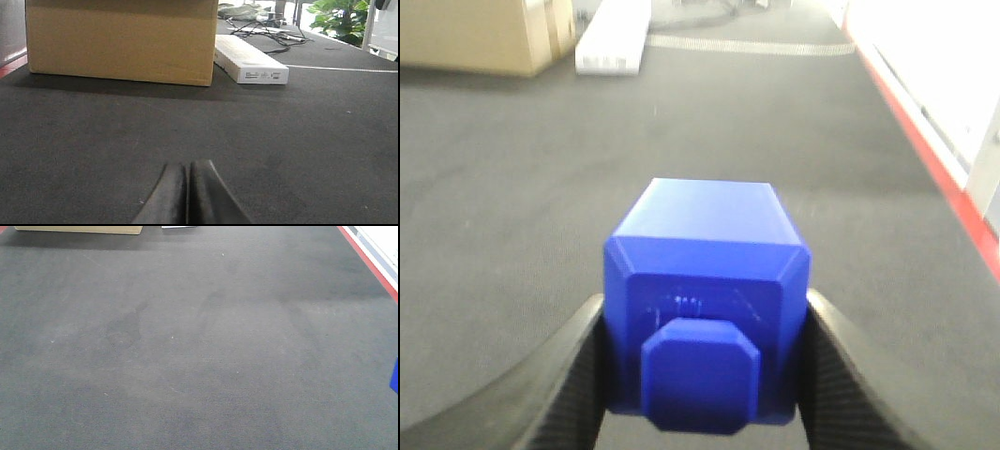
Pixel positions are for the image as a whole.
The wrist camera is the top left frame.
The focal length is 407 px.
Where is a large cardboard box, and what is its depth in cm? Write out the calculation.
Position in the image: (119, 31)
Edges: (25, 21), (214, 36)
Size in pixels = sqrt((214 - 25)**2 + (36 - 21)**2) = 190 px
Physical size ~ 44.3 cm
Distance from the camera = focal length * physical size / size in pixels = 407 * 44.3 / 190 = 94.9 cm
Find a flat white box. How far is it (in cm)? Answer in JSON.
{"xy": [251, 60], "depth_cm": 114.4}
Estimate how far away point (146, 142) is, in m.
0.650
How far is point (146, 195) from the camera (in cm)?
49.3
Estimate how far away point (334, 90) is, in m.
1.065
